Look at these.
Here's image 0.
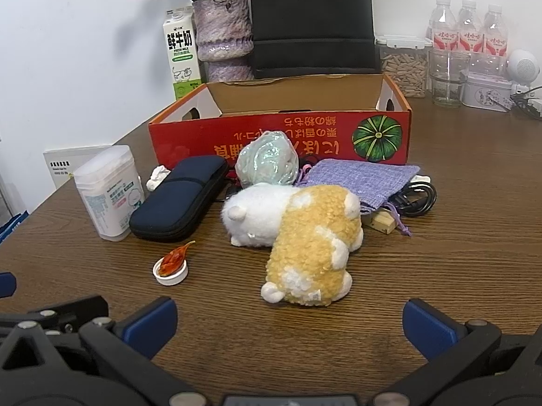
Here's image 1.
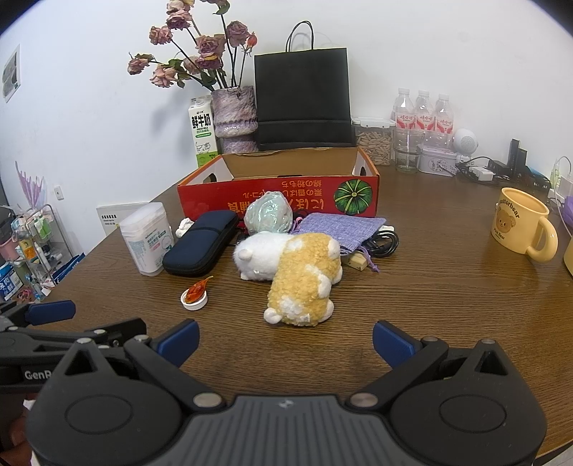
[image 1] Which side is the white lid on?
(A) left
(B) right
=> A
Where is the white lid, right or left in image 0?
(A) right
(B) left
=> B
